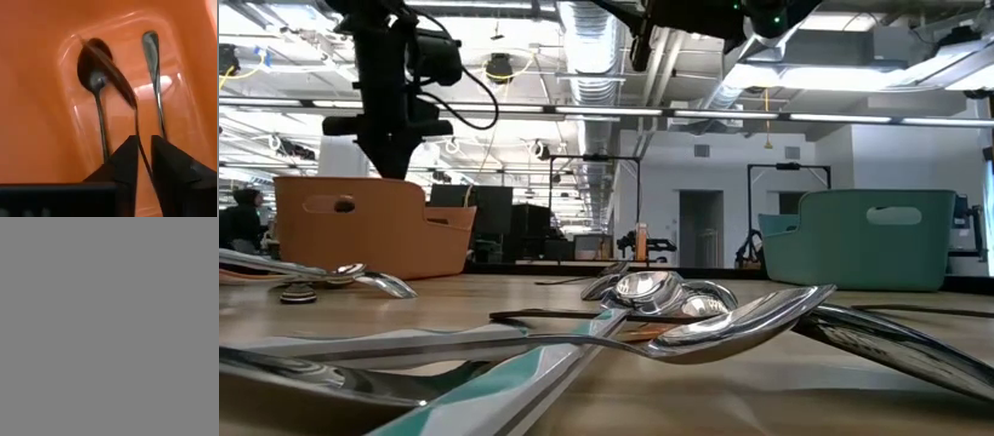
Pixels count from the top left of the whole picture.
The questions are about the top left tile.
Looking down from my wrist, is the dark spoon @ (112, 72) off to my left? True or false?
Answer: True.
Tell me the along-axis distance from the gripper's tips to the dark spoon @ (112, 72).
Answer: About 130 millimetres.
